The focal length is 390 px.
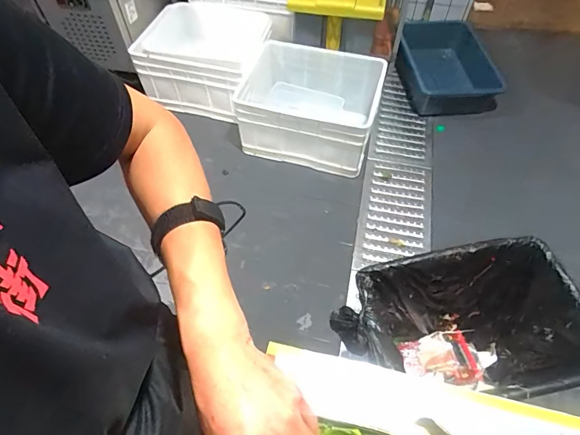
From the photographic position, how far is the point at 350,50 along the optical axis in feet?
6.062

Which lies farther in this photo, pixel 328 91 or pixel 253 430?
pixel 328 91

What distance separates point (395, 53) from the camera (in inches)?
89.94

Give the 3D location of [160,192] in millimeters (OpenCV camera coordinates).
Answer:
(-123, -24, 365)

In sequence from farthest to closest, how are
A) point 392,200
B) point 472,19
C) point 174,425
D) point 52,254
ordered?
point 472,19, point 392,200, point 174,425, point 52,254

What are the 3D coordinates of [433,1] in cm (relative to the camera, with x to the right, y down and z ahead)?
(85.7, -129.1, 230.5)

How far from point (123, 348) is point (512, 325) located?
3.484 feet

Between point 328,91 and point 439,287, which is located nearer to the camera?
point 439,287

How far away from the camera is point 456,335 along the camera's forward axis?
3.785 feet

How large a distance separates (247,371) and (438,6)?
8.415 feet

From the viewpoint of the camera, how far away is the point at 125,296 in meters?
0.293

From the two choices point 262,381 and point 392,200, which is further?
point 392,200

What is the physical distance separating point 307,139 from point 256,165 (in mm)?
311

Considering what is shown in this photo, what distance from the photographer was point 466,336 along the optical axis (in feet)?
3.742

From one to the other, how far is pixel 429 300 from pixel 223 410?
832mm

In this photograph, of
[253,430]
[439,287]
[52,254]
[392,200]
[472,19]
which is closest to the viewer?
[52,254]

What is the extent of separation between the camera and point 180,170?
375mm

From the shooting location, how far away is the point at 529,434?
0.515 metres

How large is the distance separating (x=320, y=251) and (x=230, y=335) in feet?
4.429

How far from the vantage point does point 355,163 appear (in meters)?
1.700

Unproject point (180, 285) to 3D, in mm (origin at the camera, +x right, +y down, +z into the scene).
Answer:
(-94, 58, 334)

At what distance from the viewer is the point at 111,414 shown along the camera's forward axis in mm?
273

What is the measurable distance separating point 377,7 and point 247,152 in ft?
2.759
